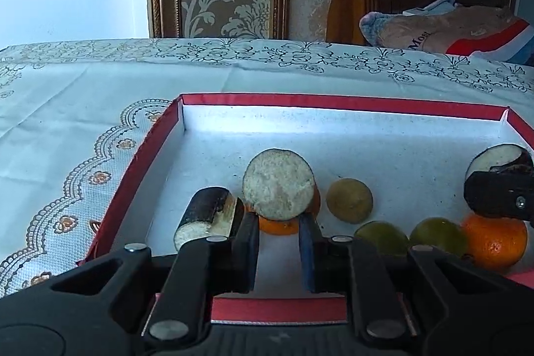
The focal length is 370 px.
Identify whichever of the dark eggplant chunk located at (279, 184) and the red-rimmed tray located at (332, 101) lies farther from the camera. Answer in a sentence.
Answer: The red-rimmed tray lies farther out.
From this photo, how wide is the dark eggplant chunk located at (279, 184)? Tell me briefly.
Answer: The dark eggplant chunk located at (279, 184): about 0.032 metres.
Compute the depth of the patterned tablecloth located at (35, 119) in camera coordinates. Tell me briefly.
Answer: Estimated at 0.332 metres.
